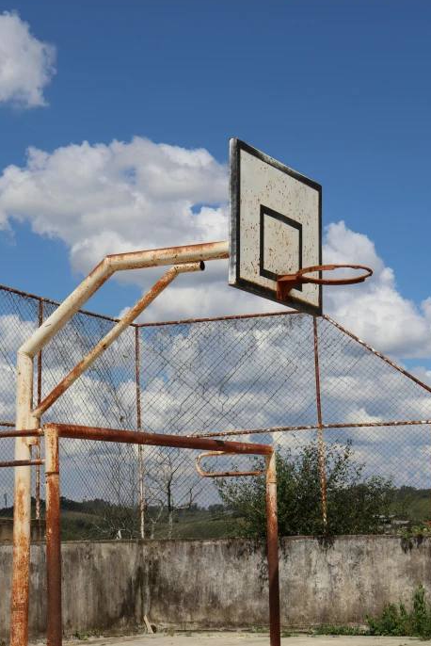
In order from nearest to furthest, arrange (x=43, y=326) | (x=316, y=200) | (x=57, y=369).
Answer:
(x=43, y=326) < (x=316, y=200) < (x=57, y=369)

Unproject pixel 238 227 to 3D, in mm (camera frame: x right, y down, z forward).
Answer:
(152, -630, 6217)

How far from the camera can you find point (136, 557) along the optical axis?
13.7 metres

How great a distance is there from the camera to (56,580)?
5256 mm

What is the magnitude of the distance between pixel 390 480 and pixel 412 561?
1106 mm

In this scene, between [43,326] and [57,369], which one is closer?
[43,326]

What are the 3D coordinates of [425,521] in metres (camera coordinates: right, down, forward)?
(2.74, 2.58, 12.31)

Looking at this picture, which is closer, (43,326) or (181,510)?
(43,326)

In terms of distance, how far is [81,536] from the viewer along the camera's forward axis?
12.7 metres

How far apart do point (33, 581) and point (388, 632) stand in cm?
451

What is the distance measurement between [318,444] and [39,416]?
7088 mm

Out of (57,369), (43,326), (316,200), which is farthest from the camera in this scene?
(57,369)

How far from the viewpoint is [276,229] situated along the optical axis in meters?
6.85

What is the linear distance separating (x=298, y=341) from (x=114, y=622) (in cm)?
463

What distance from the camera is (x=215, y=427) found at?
42.3ft

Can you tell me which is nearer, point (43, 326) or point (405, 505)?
point (43, 326)

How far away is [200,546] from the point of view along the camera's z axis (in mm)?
13393

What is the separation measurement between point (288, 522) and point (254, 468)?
1108mm

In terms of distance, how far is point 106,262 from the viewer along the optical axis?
6.06 metres

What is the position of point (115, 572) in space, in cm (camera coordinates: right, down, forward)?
(-139, 346, 1317)

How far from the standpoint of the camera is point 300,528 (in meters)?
12.9

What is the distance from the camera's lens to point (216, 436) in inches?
512

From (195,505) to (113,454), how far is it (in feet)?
4.27
